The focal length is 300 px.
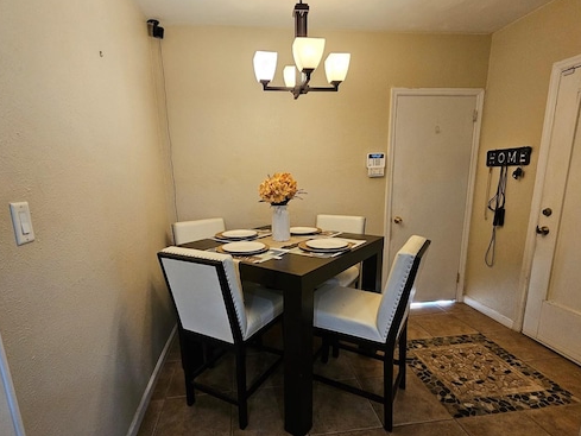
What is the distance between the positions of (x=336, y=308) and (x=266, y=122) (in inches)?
70.9

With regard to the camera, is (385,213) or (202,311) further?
(385,213)

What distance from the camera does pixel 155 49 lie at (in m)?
2.55

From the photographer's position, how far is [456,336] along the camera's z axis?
2.54 m

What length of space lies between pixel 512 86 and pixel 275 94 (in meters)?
1.98

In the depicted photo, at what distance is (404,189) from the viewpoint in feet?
9.81

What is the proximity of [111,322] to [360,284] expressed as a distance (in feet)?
5.88

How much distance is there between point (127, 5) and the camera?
2.02m

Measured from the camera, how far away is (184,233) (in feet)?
7.98

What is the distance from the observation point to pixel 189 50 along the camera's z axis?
262 cm

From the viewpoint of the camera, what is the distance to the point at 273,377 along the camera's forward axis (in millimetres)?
1991

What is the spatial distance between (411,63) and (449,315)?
2.35 metres

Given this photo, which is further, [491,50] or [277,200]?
[491,50]

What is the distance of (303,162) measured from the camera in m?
2.87

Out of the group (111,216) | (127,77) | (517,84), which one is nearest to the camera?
(111,216)

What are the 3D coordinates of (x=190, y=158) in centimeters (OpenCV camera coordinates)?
(-89, -51, 272)

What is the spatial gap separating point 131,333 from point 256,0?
2.32 meters

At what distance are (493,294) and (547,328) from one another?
51cm

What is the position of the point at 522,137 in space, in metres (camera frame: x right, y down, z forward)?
(1.86, -0.63, 2.59)

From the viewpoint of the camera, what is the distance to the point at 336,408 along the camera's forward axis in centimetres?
172

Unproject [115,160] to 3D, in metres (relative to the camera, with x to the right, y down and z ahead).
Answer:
(-0.92, -0.29, 1.60)

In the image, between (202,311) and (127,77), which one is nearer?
(202,311)

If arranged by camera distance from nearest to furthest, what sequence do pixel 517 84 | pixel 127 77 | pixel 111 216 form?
pixel 111 216
pixel 127 77
pixel 517 84
